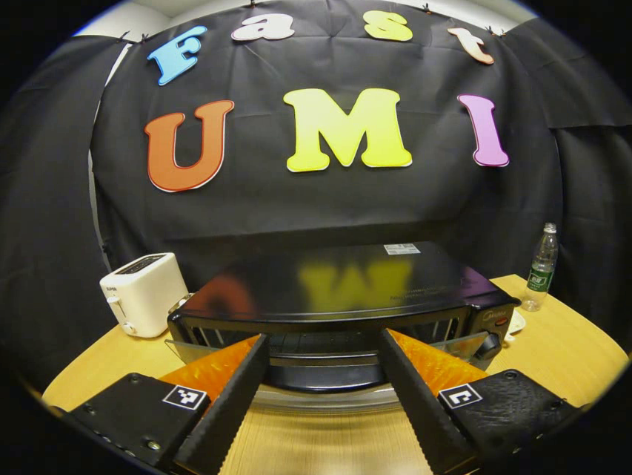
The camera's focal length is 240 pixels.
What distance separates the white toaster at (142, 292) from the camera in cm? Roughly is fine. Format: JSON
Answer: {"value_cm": 35}
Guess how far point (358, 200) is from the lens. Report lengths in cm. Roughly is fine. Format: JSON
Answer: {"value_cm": 56}
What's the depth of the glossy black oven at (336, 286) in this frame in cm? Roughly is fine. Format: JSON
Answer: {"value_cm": 22}
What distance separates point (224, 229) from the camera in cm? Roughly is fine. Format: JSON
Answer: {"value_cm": 57}
